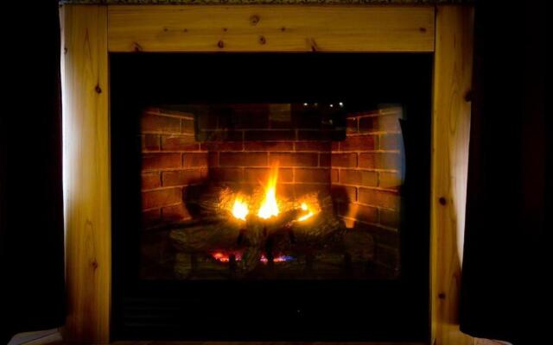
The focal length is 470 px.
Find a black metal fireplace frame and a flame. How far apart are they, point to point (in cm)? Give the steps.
Black metal fireplace frame: at (270, 297), depth ~ 139.8 cm
Flame: at (270, 197), depth ~ 150.4 cm
Gap across the image ~ 29.1 cm
Depth gap = 150.4 - 139.8 = 10.6 cm
Straight-line distance = sqrt(gap across the image**2 + depth gap**2) = sqrt(29.1**2 + 10.6**2) = 31.0 cm
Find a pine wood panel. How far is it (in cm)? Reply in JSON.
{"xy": [271, 28], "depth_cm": 133.1}
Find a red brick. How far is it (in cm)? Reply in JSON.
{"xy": [269, 146], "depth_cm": 149.8}
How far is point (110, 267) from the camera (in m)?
1.36
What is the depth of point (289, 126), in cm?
147.2
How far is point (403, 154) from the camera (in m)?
1.40
